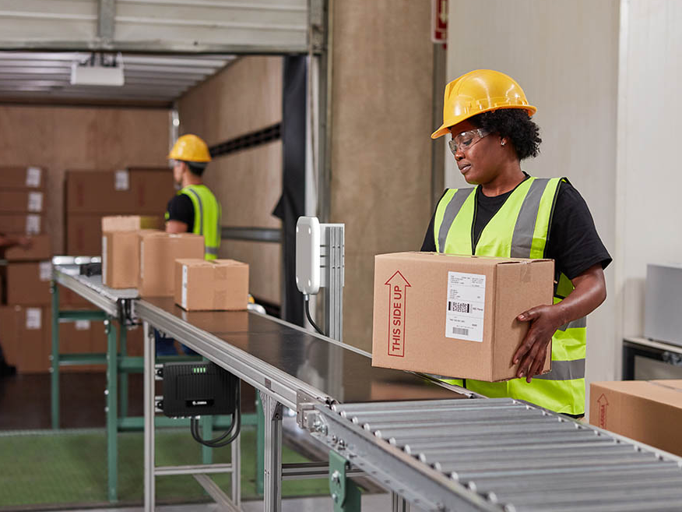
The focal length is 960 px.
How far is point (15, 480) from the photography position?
5166mm

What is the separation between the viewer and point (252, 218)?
8.39 metres

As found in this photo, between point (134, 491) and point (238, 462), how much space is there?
1032 mm

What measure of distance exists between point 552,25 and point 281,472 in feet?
9.12

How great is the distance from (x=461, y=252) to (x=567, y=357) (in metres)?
0.40

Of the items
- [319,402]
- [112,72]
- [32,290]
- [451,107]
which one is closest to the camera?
[319,402]

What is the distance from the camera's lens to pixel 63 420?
6.77m

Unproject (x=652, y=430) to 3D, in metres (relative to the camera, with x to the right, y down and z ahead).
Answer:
(0.82, 0.46, 2.55)

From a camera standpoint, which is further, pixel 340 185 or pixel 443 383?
pixel 340 185

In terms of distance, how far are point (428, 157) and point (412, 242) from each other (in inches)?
22.6

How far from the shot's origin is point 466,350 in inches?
86.5

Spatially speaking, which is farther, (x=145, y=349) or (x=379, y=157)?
(x=379, y=157)

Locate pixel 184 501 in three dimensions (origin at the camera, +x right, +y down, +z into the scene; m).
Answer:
(-0.79, 1.23, 4.83)

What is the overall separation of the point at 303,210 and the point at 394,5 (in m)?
1.45

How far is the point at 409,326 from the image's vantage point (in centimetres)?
231

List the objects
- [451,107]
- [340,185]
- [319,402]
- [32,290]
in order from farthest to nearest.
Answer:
[32,290]
[340,185]
[451,107]
[319,402]

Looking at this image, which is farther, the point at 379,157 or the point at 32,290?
the point at 32,290

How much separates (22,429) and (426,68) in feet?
11.7

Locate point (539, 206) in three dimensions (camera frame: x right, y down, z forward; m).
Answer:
(0.51, -0.13, 2.47)

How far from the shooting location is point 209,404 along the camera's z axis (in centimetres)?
393

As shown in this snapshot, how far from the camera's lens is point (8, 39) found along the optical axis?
5.81 m

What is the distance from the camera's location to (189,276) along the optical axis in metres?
4.01

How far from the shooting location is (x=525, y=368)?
2237mm
